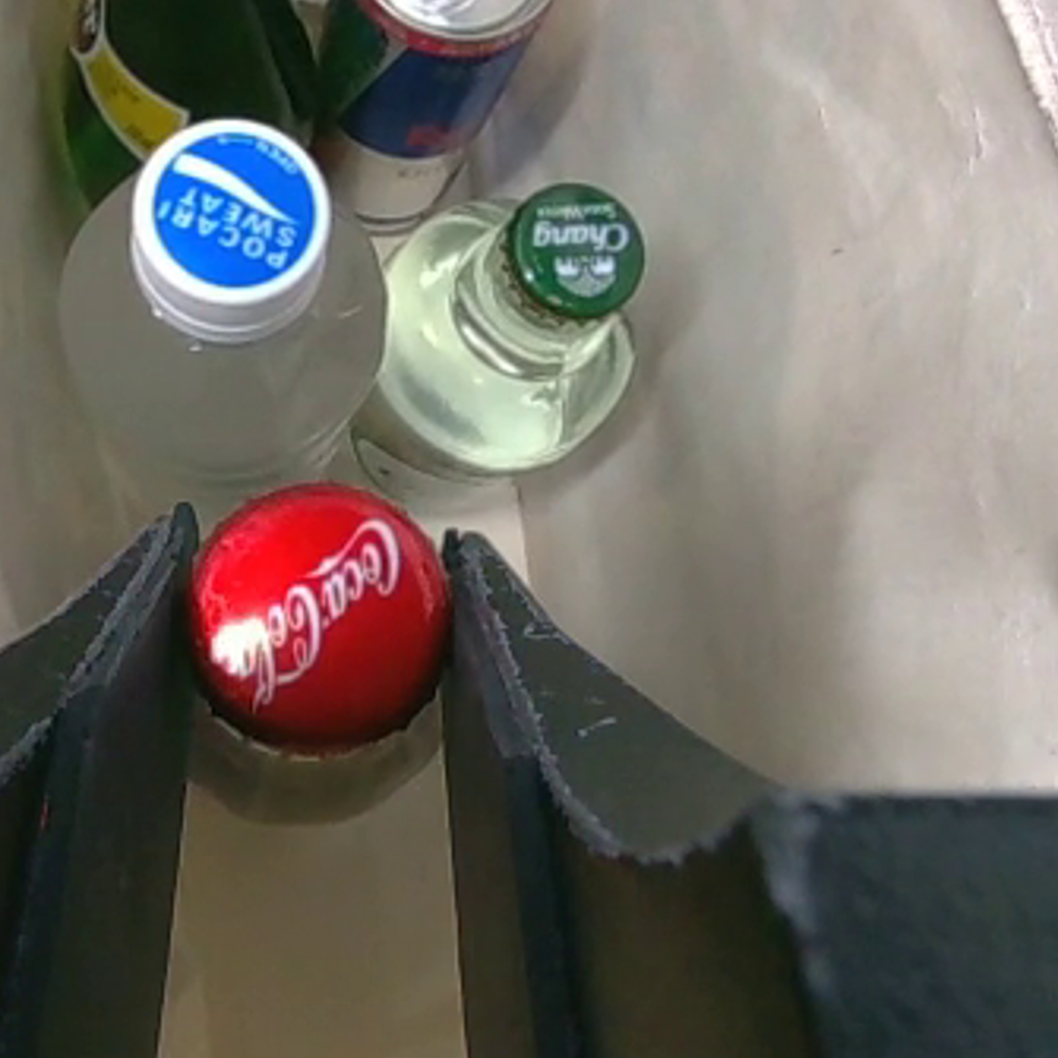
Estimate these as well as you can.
From the cap located at [232, 210] to the green bottle located at [187, 33] it is 0.10 m.
Side to side, the width of the cap located at [232, 210] is about 0.03 m.
From the camera's viewpoint, the closer of the green bottle located at [187, 33] and the cream bag is the cream bag.
The distance from the camera to the cap located at [232, 210] is 0.19 m.
